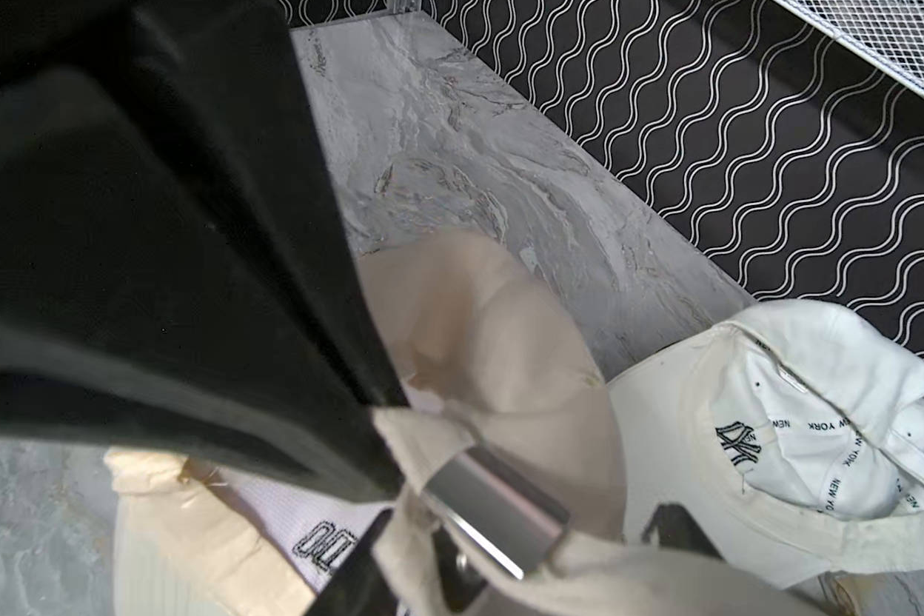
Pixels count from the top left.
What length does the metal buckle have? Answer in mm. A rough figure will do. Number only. 20
